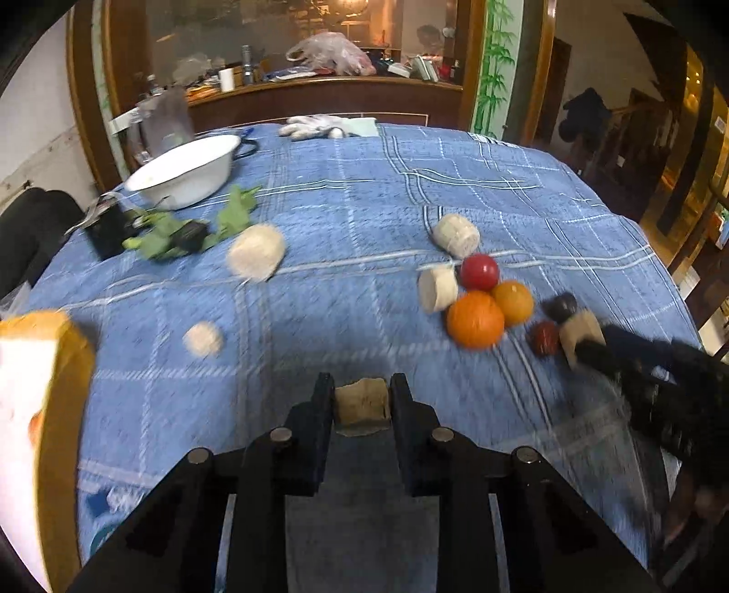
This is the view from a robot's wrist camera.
[request] So is pixel (385,499) further from the camera than 6 cm, would you say?
[reply] Yes.
[request] So is the small tan chunk at (361,405) further from the camera than 30 cm, would you say?
[reply] No.
[request] So is the blue plaid cloth at (346,201) further from the camera than 20 cm, would you say?
[reply] Yes.
